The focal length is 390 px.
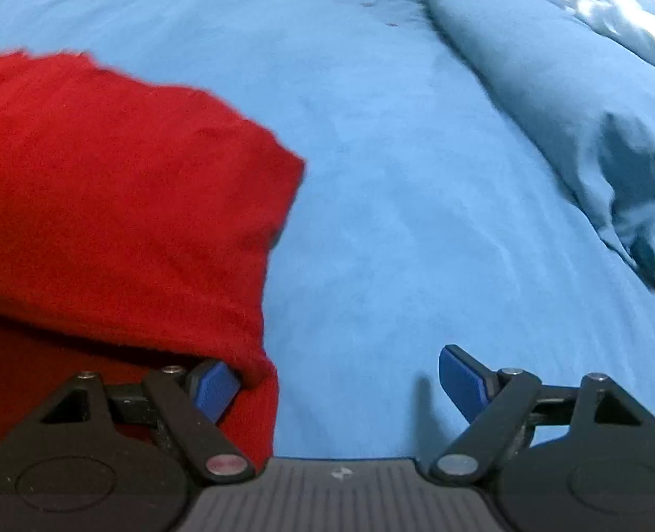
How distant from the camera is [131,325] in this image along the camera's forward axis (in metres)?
0.106

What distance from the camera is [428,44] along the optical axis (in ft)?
1.737

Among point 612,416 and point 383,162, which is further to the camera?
point 383,162

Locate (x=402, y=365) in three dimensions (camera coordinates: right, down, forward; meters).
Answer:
(0.029, 0.039, 0.148)

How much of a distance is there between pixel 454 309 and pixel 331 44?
0.340 meters

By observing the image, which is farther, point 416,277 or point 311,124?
point 311,124

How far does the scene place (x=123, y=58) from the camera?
0.798 ft

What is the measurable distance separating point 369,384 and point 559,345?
0.371 ft

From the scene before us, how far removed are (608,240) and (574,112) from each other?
0.110 metres

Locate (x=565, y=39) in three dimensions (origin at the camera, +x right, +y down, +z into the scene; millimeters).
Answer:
(242, -234, 299)

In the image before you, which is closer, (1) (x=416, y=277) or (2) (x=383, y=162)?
(1) (x=416, y=277)

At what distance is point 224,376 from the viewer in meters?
0.109

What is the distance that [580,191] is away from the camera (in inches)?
10.47

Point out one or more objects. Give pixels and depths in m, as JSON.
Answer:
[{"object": "rumpled blue duvet", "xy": [624, 118], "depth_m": 0.223}]

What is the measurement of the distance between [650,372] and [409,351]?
0.625 feet

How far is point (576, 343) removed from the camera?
0.183m

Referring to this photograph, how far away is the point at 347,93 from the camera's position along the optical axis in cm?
29.8

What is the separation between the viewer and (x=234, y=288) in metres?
0.142
